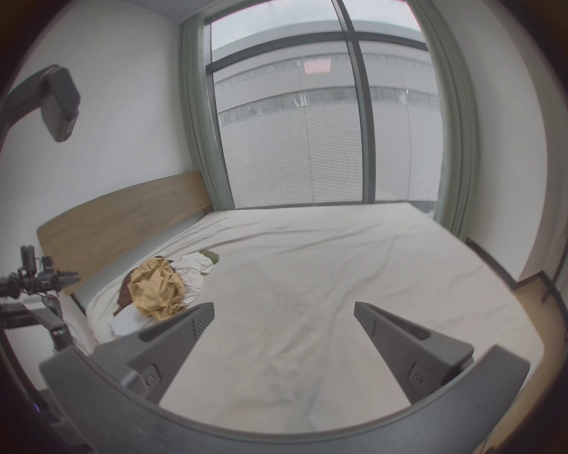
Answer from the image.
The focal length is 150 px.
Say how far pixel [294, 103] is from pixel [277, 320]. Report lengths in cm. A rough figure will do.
158 centimetres.
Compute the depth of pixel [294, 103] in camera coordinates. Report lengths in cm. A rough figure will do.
114 centimetres.
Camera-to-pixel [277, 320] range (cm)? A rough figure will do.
39 centimetres.
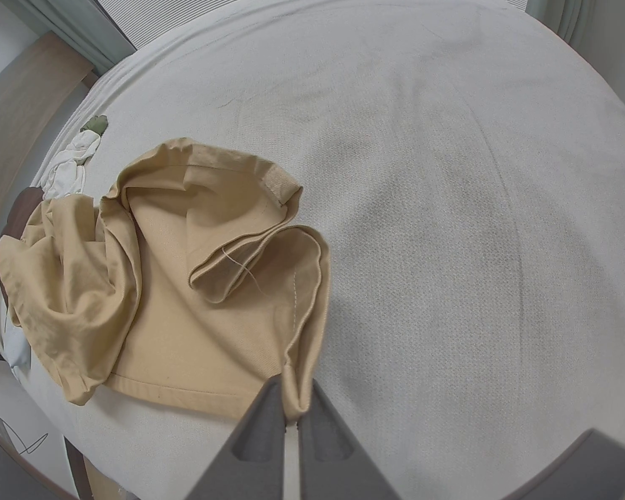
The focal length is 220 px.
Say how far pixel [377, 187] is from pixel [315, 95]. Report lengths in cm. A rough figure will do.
13 centimetres.
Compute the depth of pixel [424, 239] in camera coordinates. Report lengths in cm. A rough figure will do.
13 centimetres.
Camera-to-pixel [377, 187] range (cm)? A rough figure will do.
14 centimetres.
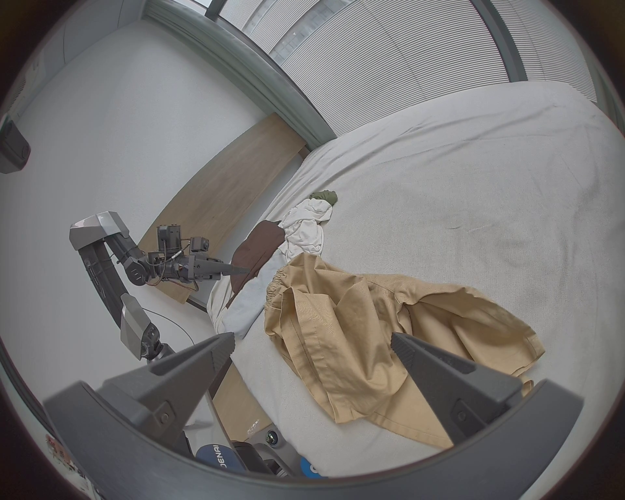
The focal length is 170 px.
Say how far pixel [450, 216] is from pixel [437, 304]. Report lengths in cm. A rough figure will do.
18 centimetres.
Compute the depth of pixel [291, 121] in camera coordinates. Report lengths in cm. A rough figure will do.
114 centimetres.
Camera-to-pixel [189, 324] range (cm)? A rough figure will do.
87 centimetres.
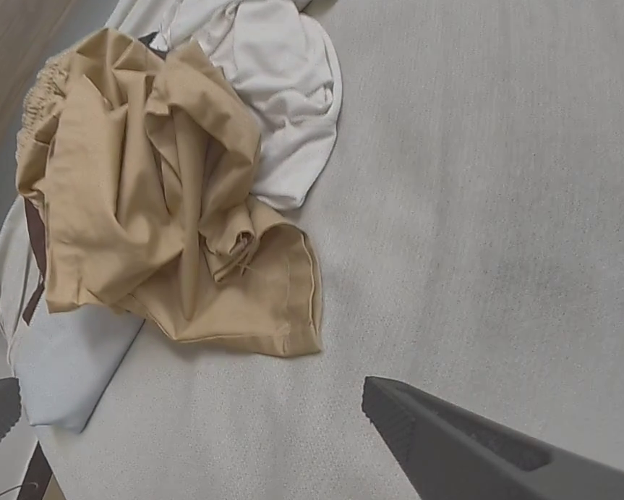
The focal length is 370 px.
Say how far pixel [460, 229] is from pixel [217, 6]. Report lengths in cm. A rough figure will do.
26 centimetres.
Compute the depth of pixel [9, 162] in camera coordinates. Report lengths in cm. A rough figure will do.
63 centimetres.
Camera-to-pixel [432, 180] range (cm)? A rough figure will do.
20 centimetres.
